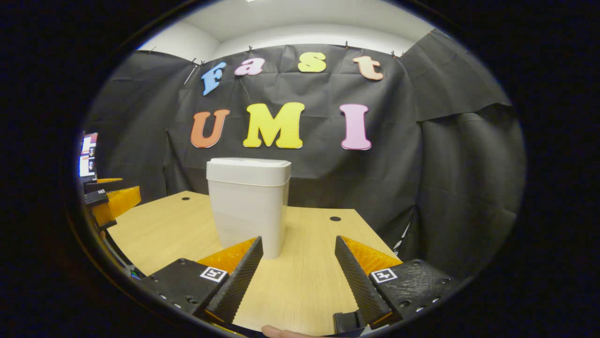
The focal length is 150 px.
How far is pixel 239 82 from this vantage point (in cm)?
79.5

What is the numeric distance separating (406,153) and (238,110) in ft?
3.544

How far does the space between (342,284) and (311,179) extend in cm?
62.2

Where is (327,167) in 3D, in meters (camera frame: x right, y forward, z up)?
(0.136, 0.799, 0.040)

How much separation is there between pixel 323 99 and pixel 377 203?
0.769m

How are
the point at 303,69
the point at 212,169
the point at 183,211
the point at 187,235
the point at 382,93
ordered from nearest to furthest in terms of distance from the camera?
the point at 212,169 < the point at 187,235 < the point at 183,211 < the point at 382,93 < the point at 303,69

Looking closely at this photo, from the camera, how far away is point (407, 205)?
0.744m

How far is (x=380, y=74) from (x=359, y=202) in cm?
95.4

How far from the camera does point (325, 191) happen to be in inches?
32.52

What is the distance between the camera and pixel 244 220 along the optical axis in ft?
1.085

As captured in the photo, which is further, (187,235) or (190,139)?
(190,139)

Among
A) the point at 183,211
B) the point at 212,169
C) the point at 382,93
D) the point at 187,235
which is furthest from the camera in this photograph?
the point at 382,93

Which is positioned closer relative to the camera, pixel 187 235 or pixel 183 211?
pixel 187 235

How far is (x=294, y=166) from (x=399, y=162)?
612 mm

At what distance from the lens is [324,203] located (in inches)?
33.16

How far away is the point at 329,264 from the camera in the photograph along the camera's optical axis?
0.350 meters

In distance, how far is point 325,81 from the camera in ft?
2.506

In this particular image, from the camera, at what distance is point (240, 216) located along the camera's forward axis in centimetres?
32.9

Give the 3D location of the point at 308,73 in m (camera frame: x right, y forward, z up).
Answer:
(0.042, 0.765, 0.739)

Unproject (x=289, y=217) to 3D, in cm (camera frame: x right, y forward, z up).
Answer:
(-5.8, 68.2, -23.2)

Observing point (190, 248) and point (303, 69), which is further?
point (303, 69)

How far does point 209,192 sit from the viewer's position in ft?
1.066

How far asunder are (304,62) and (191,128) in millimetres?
966
